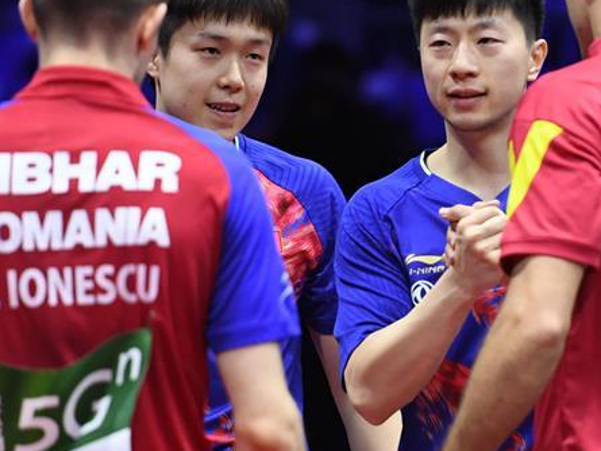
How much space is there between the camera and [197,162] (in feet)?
20.2

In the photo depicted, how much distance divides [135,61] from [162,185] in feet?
1.24

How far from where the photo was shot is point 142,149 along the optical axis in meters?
6.13

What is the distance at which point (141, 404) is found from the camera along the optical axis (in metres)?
6.08

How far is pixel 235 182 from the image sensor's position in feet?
20.4

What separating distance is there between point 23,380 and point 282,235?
2642 mm

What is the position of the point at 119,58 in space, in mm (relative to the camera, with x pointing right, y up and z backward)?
(-306, 282, -6308)

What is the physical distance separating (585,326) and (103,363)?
1007mm

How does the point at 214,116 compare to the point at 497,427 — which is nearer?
the point at 497,427

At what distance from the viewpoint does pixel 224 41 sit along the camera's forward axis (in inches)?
336

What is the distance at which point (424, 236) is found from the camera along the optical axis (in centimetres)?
821

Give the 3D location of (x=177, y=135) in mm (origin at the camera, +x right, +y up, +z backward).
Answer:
(-205, 150, -6232)

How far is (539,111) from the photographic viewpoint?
21.8ft

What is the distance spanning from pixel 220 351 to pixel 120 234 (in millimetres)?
287

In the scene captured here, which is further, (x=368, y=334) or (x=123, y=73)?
(x=368, y=334)

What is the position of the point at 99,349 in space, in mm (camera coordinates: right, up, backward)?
(-324, -199, -6008)

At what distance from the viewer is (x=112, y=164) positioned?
607 cm

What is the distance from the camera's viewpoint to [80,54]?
6279 mm

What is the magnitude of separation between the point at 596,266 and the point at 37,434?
1.08 m

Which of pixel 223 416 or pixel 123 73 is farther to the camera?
pixel 223 416

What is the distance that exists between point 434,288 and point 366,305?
24.8 inches
